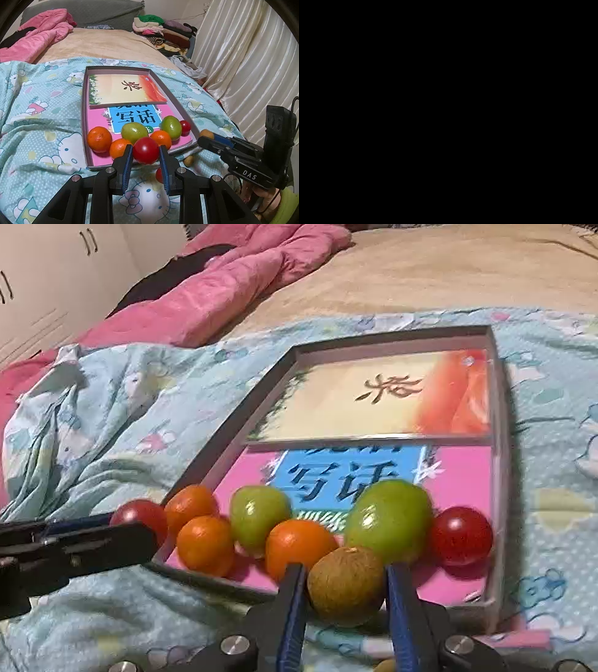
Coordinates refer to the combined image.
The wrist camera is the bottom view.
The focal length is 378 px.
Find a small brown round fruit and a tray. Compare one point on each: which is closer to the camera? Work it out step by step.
Small brown round fruit: pixel (346, 585), depth ≈ 10.7 cm
Tray: pixel (501, 476), depth ≈ 20.2 cm
Compare the depths: 10.7 < 20.2
Answer: small brown round fruit
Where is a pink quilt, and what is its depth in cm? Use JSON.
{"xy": [243, 274], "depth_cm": 77.1}
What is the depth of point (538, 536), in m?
0.19
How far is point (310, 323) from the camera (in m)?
0.51
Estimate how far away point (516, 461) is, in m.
0.23
